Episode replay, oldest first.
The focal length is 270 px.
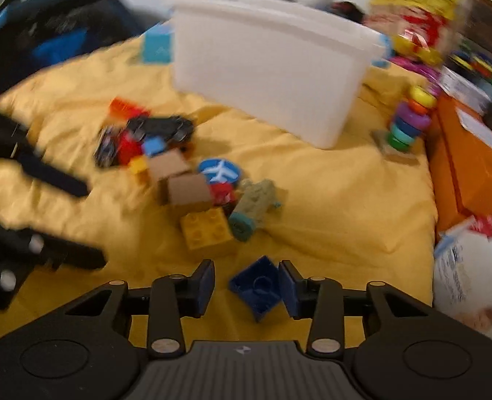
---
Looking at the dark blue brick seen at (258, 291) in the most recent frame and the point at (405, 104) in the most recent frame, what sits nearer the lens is the dark blue brick seen at (258, 291) in the most recent frame.
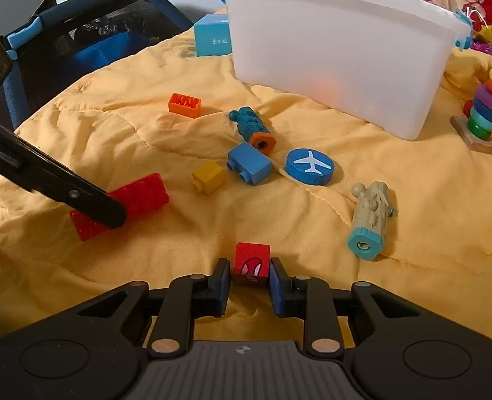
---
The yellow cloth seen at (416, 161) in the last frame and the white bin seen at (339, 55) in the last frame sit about 121 mm from each other.
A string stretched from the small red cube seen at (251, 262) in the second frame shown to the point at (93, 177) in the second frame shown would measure 164 mm.
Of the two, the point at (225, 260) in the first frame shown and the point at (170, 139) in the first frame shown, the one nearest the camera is the point at (225, 260) in the first frame shown.
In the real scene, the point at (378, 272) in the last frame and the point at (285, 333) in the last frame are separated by 68 mm, point to point.
